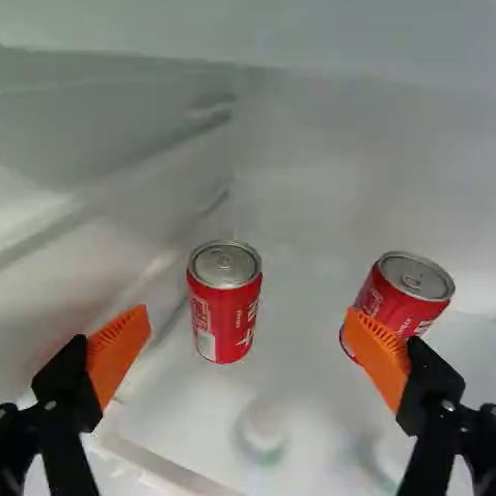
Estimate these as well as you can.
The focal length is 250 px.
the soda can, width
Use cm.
5.1 centimeters
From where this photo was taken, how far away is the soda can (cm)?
17.7 centimeters
